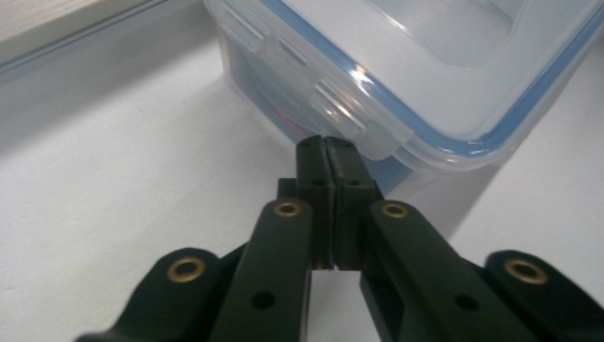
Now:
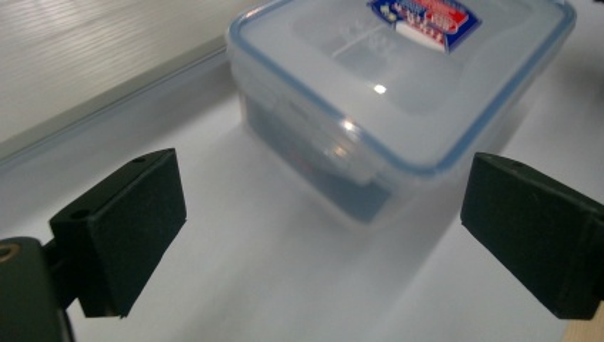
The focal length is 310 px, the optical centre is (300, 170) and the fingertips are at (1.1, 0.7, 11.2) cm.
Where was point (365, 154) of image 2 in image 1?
[383, 119]
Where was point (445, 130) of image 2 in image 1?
[492, 93]
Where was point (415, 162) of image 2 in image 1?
[451, 134]
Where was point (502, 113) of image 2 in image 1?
[562, 79]
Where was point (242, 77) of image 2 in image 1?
[217, 8]
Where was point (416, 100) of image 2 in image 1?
[452, 49]
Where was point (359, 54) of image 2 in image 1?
out of view
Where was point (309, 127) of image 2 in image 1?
[307, 78]
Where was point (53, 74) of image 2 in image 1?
out of view
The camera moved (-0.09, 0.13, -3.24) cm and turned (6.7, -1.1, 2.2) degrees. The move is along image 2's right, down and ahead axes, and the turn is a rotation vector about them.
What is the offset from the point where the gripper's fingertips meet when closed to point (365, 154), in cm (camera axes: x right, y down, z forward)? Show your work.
Same point in image 1: (383, 119)
Lens distortion: small
Corrected for the turn = (383, 119) rotated by (-6.7, 1.1, -2.2) degrees = (387, 152)
Parallax in x = 387 - 365 = 22 px
Pixels from centre = 387 - 300 = 87 px
Depth = (focal length * move right - pixels from centre * move ahead) / parallax = (310 * (-0.09) - 87 * (-3.24)) / 22 = (-27.9 - (-281.88)) / 22 = 253.98 / 22 = 11.5 cm
Right of the camera = (x - centre x) * depth / focal length = (365 - 300) * 11.5 / 310 = 2.4 cm
Down from the camera = (y - centre y) * depth / focal length = (154 - 170) * 11.5 / 310 = -0.6 cm
Offset = (right, down, depth) - fingertips = (2.4, -0.6, 11.5) - (1.1, 0.7, 11.2) = (1.3, -1.3, 0.3) cm
Would the fingertips close on that exact spot? maybe
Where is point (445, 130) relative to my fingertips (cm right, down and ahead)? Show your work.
Same point in image 1: (492, 93)
Lens distortion: small
Corrected for the turn = (492, 93) rotated by (-6.7, 1.1, -2.2) degrees = (493, 123)
Parallax in x = 493 - 445 = 48 px
Pixels from centre = 493 - 300 = 193 px
Depth = (focal length * move right - pixels from centre * move ahead) / parallax = (310 * (-0.09) - 193 * (-3.24)) / 48 = (-27.9 - (-625.32)) / 48 = 597.42 / 48 = 12.4 cm
Right of the camera = (x - centre x) * depth / focal length = (445 - 300) * 12.4 / 310 = 5.8 cm
Down from the camera = (y - centre y) * depth / focal length = (130 - 170) * 12.4 / 310 = -1.6 cm
Offset = (right, down, depth) - fingertips = (5.8, -1.6, 12.4) - (1.1, 0.7, 11.2) = (4.7, -2.3, 1.2) cm
Would the fingertips close on that exact spot? no
